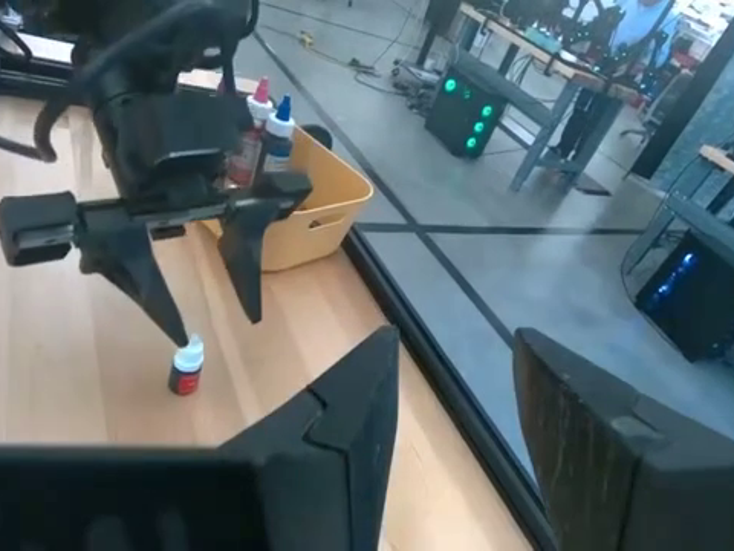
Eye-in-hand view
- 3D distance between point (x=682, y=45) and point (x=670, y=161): 0.88 m
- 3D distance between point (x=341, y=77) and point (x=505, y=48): 1.35 m
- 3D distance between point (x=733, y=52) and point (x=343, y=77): 2.97 m
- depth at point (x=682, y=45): 3.58 m
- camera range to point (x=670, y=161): 3.78 m
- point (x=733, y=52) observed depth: 3.37 m
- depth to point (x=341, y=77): 4.10 m
